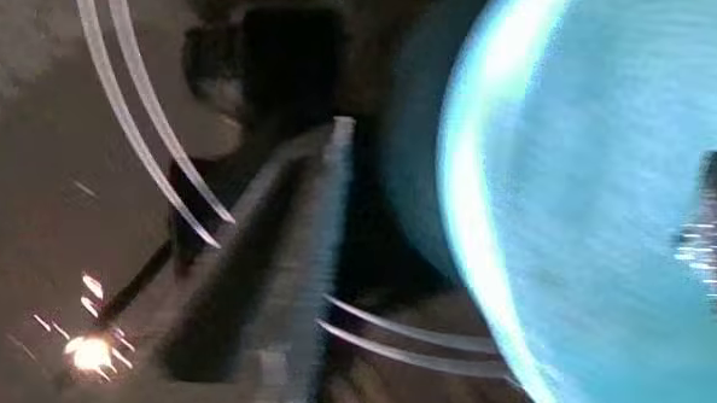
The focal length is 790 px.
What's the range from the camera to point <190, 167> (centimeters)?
18.0
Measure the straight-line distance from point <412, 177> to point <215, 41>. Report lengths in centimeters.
5.5
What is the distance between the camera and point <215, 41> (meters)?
0.179
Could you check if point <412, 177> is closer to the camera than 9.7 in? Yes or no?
yes
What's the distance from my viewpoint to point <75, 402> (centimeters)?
18.0
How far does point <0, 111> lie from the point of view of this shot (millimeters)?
174
